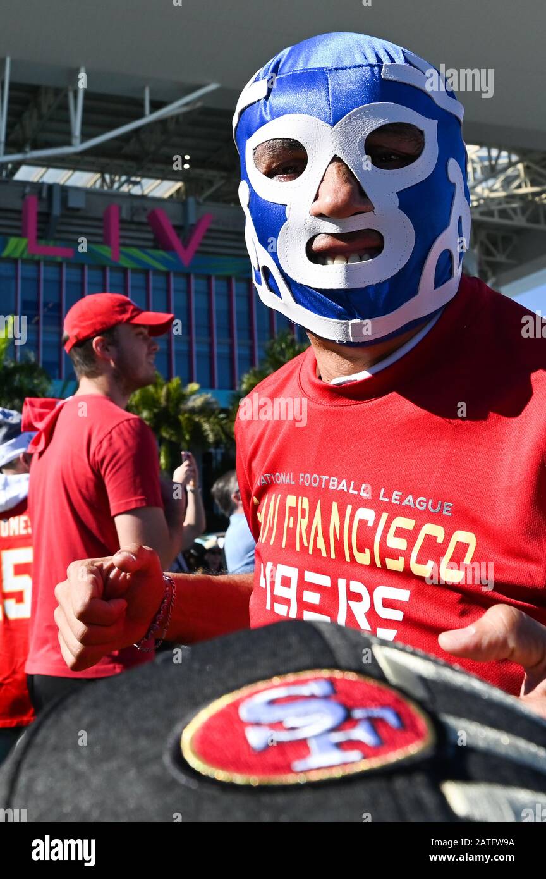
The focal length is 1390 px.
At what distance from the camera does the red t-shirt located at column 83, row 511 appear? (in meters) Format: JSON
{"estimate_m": 2.976}
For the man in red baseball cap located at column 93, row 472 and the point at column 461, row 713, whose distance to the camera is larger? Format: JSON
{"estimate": "man in red baseball cap located at column 93, row 472"}
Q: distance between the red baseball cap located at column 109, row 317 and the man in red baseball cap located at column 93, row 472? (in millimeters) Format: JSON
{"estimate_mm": 522}
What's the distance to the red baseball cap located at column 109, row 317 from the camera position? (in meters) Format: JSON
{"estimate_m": 3.351}
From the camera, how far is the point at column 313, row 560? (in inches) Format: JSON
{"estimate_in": 82.1}
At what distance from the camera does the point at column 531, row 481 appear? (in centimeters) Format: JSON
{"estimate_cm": 187.3}
